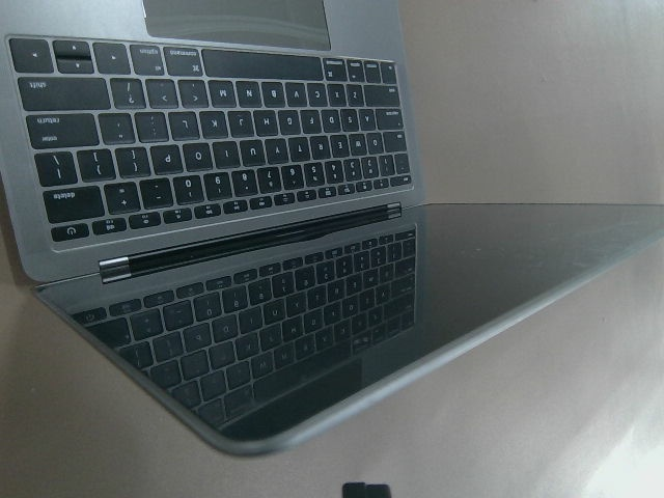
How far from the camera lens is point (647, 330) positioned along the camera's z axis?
792 millimetres

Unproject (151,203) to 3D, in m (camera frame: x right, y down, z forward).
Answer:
(-0.101, -0.027, 0.271)

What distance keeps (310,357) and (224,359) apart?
2.5 cm

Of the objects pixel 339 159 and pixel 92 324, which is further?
pixel 339 159

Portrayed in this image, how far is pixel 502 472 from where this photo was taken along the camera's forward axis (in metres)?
0.512

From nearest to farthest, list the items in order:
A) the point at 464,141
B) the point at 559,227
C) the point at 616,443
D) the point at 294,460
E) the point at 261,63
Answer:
the point at 559,227
the point at 261,63
the point at 294,460
the point at 464,141
the point at 616,443

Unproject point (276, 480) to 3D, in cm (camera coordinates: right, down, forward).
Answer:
(-3.8, 15.9, 33.2)

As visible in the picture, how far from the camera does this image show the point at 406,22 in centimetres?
42.3

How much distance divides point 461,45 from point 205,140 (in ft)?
1.001

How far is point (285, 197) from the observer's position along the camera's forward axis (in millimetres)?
328

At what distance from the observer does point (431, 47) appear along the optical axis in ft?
1.459

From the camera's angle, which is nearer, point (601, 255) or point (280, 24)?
point (601, 255)

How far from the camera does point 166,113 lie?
10.91 inches

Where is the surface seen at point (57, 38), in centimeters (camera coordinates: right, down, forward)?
(-14.0, -10.8, 24.4)

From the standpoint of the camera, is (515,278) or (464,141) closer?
(515,278)

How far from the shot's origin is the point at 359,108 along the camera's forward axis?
14.74 inches

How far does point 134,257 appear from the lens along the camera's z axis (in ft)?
0.870

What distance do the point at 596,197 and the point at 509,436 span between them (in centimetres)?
35.8

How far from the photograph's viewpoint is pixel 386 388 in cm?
11.1

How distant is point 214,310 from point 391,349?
0.080m

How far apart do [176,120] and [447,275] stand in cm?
18.3

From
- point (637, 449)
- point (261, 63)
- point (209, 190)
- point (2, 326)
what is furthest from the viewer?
point (637, 449)

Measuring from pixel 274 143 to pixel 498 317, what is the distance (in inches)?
8.67
